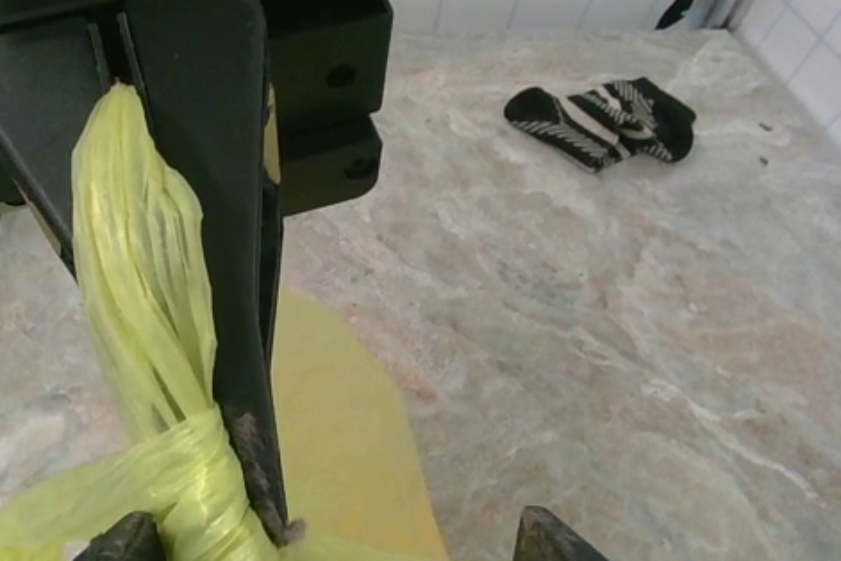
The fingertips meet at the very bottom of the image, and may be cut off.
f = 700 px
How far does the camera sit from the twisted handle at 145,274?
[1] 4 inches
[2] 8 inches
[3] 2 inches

[1]

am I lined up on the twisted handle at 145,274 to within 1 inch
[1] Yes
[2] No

[2]

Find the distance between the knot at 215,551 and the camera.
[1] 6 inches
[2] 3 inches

[2]

